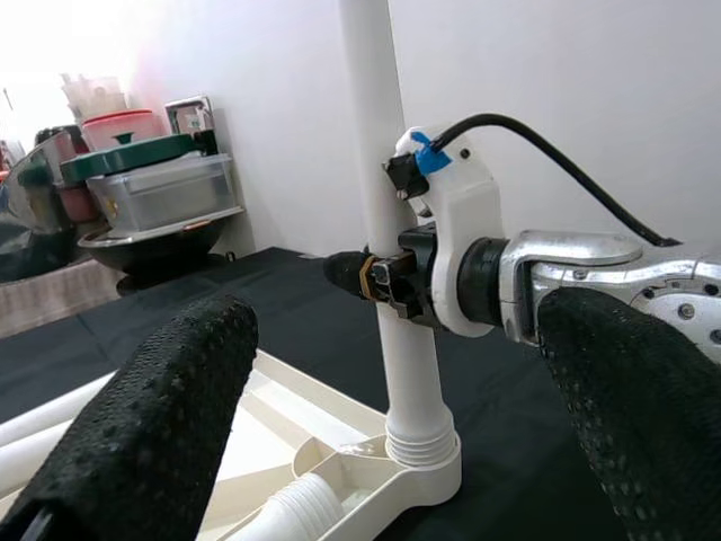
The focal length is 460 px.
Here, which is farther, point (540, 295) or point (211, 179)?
point (211, 179)

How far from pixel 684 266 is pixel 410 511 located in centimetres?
23.3

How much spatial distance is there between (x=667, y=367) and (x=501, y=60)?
537 millimetres

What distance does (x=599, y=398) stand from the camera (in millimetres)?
79

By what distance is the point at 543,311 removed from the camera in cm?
10.0

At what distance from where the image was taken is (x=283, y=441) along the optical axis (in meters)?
0.39

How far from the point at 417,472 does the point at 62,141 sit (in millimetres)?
1351

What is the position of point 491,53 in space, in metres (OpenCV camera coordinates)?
(0.145, -0.253, 0.536)

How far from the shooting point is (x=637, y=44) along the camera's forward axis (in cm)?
42.6

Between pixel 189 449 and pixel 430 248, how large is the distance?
0.20 metres

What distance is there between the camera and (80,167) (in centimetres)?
100.0

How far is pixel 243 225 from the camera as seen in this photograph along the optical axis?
3.814ft

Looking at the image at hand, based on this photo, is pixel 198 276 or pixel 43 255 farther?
pixel 43 255

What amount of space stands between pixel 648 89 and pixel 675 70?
24 millimetres

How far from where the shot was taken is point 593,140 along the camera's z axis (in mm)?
477

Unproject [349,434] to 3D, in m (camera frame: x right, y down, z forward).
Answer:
(-0.013, 0.132, 0.377)

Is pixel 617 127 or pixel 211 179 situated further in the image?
pixel 211 179

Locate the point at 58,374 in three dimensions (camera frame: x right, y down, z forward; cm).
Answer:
(-40.3, 13.4, 60.4)

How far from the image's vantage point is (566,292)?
0.316 feet

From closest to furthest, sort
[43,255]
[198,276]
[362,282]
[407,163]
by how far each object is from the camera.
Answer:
1. [407,163]
2. [362,282]
3. [198,276]
4. [43,255]

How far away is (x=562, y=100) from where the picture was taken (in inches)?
19.29

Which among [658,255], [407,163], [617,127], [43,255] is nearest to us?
[658,255]

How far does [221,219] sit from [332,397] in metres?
0.81
